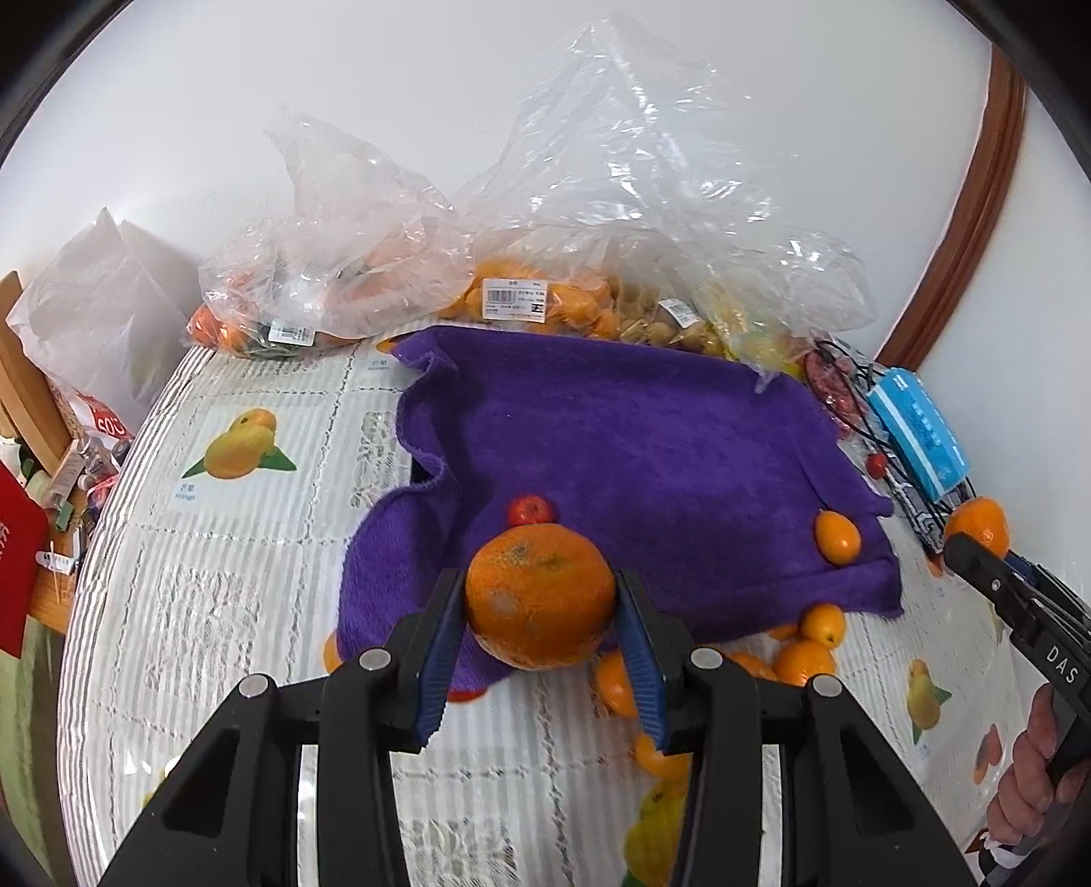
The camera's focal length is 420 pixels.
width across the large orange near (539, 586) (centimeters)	4
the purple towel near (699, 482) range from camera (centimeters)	28
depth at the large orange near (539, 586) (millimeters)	102
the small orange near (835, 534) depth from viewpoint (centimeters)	24
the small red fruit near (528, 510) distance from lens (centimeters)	22
